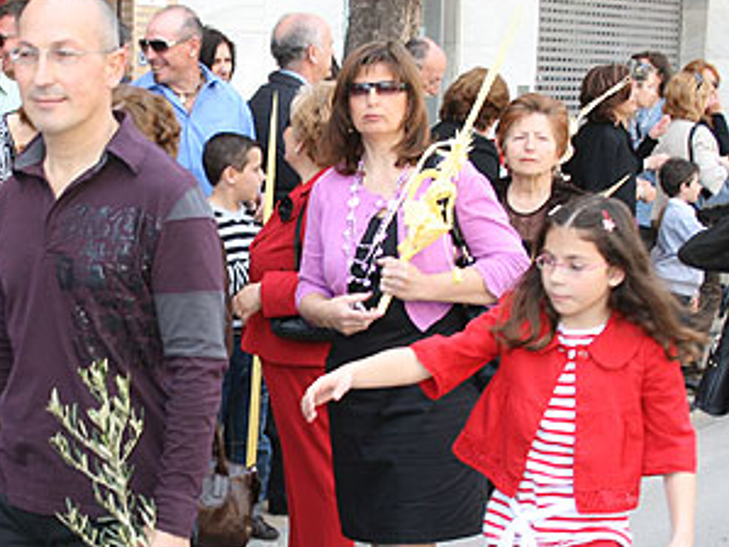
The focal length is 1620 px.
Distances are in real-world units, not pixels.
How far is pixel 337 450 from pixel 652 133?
7.43 metres

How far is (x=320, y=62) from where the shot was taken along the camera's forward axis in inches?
335

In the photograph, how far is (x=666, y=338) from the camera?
4.13m

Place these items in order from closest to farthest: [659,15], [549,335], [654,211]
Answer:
[549,335] → [654,211] → [659,15]

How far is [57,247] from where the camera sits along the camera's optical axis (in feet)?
10.8

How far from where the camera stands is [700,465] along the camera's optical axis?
921cm

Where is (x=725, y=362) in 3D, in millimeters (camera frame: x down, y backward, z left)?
(319, -5888, -1275)

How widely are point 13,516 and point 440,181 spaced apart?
1.69 m

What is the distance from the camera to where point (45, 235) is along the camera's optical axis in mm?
3330

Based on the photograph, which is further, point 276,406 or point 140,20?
point 140,20

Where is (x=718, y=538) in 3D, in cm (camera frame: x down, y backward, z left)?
(122, -757, -162)

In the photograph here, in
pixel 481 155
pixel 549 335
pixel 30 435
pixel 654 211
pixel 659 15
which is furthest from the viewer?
pixel 659 15

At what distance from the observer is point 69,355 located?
3290mm

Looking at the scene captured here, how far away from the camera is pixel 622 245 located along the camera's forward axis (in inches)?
162

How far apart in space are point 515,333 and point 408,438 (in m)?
0.62

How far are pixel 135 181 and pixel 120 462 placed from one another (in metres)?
0.60

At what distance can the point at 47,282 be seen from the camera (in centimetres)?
330

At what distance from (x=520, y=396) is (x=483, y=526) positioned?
399 mm

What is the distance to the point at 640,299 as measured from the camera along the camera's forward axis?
13.6 feet

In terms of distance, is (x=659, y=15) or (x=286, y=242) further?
(x=659, y=15)

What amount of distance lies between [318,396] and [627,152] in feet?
18.8

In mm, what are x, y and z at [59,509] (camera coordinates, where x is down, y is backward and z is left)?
(481, -3265, 622)

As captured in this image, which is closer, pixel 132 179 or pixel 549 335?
pixel 132 179
